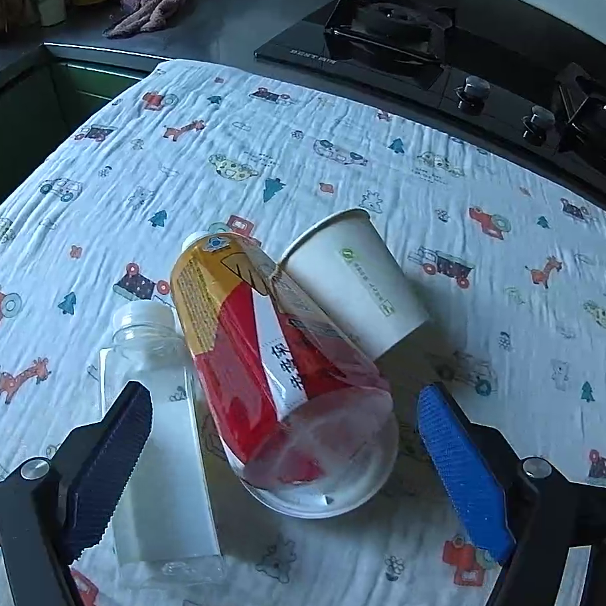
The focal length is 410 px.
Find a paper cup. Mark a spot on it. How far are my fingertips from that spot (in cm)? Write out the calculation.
Where the fingertips would meet: pixel (284, 392), depth ~ 12.9 cm
Paper cup: pixel (339, 261), depth ~ 23.4 cm
Forward = object depth - fingertip depth = 23.4 - 12.9 = 10.5 cm
Right of the fingertips ~ 3.3 cm
Down from the fingertips ~ -4.7 cm
Distance = sqrt(forward**2 + right**2 + down**2) = sqrt(10.5**2 + 3.3**2 + (-4.7)**2) = 12.0 cm
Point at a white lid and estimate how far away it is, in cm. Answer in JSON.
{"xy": [143, 311], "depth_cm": 23.2}
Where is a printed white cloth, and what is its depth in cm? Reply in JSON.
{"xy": [575, 342], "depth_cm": 27.6}
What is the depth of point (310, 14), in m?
0.640
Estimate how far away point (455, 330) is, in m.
0.279
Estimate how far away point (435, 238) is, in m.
0.329
